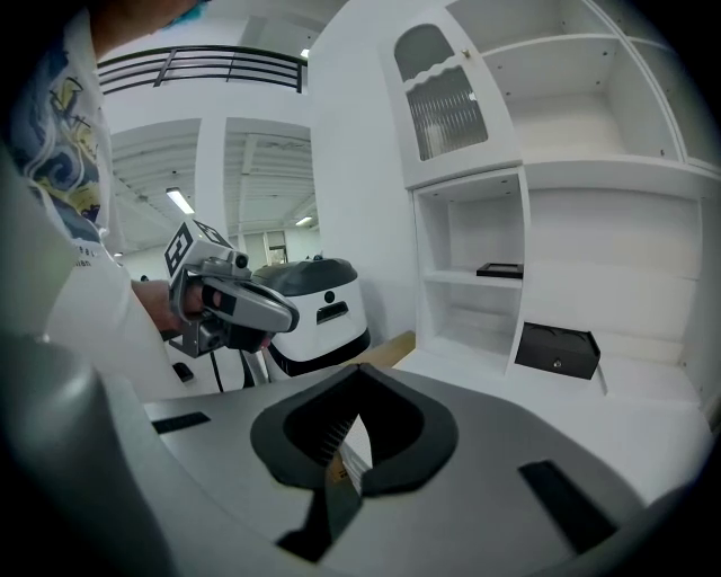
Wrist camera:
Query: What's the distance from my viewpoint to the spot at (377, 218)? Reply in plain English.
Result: From where the picture was taken, the spot at (377, 218) is about 90.8cm away.
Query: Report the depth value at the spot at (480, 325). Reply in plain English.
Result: From the lens, the spot at (480, 325) is about 57.3cm away.
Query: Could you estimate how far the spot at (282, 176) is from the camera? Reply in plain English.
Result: In camera coordinates, the spot at (282, 176) has a depth of 261.1cm.
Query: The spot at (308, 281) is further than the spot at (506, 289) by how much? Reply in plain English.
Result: From the camera, the spot at (308, 281) is more distant than the spot at (506, 289) by 20.2cm.
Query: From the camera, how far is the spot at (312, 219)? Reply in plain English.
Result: Measured from the camera, the spot at (312, 219) is 392.8cm away.
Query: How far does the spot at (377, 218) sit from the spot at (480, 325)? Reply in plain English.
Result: The Euclidean distance from the spot at (480, 325) to the spot at (377, 218) measures 72.7cm.
